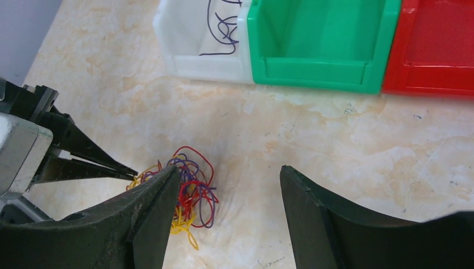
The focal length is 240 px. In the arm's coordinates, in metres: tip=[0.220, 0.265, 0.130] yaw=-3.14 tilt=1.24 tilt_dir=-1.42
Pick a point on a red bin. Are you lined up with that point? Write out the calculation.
Red bin: at (430, 67)
Where the gripper would land if it went straight down: (278, 190)
Error right in the image: about 0.135 m
Error up in the image: about 0.080 m
Image right, in the arm's axes = (cos(yaw), sin(yaw)) = (cos(-3.14), sin(-3.14)) = (-1.000, -0.002)
Image up, in the arm's axes = (-sin(yaw), cos(yaw)) = (0.002, -1.000)
Move = error right * image right + error up * image up = 0.135 * (-1.000, -0.002) + 0.080 * (0.002, -1.000) = (-0.135, -0.080) m
Goal = tip + move = (0.220, 0.265) + (-0.135, -0.080) = (0.085, 0.185) m
Length of the move = sqrt((-0.135)^2 + (-0.080)^2) = 0.157 m
Lined up (within 0.02 m)? 0.157 >= 0.02, so no
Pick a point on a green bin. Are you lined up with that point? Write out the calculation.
Green bin: at (320, 40)
Where the gripper would land if it went straight down: (278, 190)
Error right in the image: about 0.060 m
Error up in the image: about 0.162 m
Image right, in the arm's axes = (cos(yaw), sin(yaw)) = (cos(-3.14), sin(-3.14)) = (-1.000, -0.002)
Image up, in the arm's axes = (-sin(yaw), cos(yaw)) = (0.002, -1.000)
Move = error right * image right + error up * image up = 0.060 * (-1.000, -0.002) + 0.162 * (0.002, -1.000) = (-0.060, -0.162) m
Goal = tip + move = (0.220, 0.265) + (-0.060, -0.162) = (0.160, 0.103) m
Length of the move = sqrt((-0.060)^2 + (-0.162)^2) = 0.173 m
Lined up (within 0.02 m)? 0.173 >= 0.02, so no
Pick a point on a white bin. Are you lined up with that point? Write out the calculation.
White bin: at (185, 29)
Where the gripper would land if it went straight down: (278, 190)
Error right in the image: about -0.099 m
Error up in the image: about 0.204 m
Image right, in the arm's axes = (cos(yaw), sin(yaw)) = (cos(-3.14), sin(-3.14)) = (-1.000, -0.002)
Image up, in the arm's axes = (-sin(yaw), cos(yaw)) = (0.002, -1.000)
Move = error right * image right + error up * image up = -0.099 * (-1.000, -0.002) + 0.204 * (0.002, -1.000) = (0.099, -0.204) m
Goal = tip + move = (0.220, 0.265) + (0.099, -0.204) = (0.319, 0.061) m
Length of the move = sqrt(0.099^2 + (-0.204)^2) = 0.227 m
Lined up (within 0.02 m)? 0.227 >= 0.02, so no
